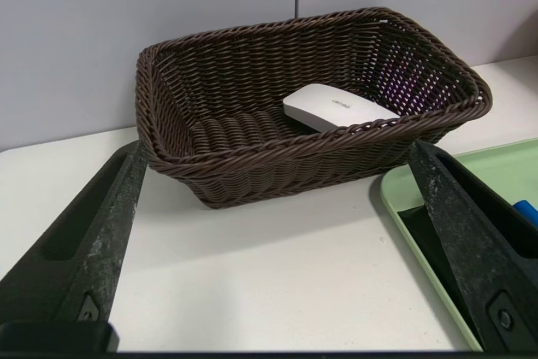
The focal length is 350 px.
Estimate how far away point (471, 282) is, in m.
0.09
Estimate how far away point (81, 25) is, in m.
0.36
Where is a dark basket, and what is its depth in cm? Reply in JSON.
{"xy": [283, 157], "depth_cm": 26.4}
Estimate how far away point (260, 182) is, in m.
0.31
